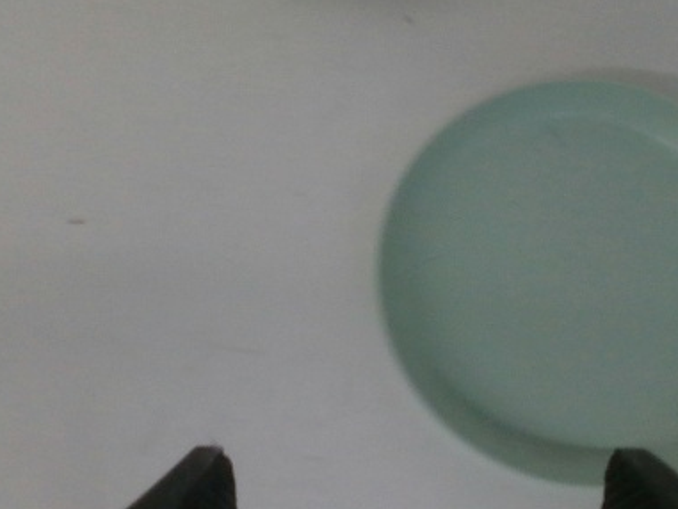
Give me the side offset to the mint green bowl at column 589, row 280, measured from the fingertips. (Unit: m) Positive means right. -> 0.090
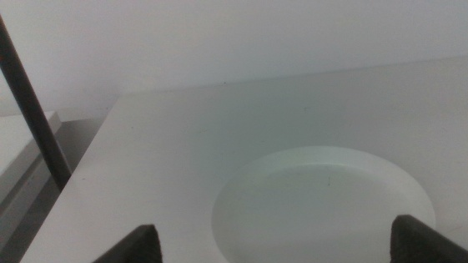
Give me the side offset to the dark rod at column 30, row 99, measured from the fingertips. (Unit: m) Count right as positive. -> -0.237
